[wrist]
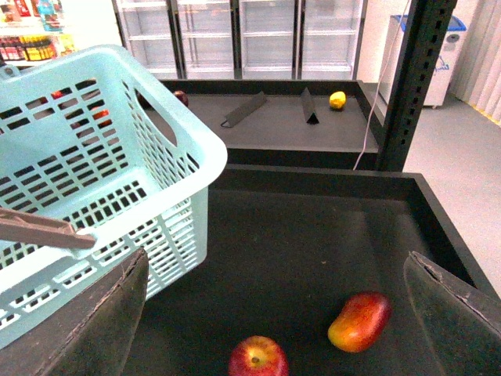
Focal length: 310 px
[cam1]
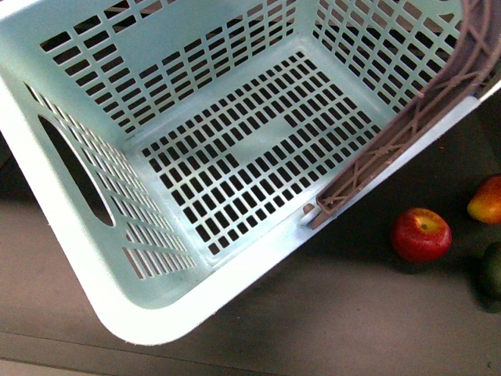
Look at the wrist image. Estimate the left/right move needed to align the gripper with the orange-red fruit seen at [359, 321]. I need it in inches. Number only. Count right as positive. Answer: 5.9
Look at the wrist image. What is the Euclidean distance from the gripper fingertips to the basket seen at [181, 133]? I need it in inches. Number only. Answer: 8.8
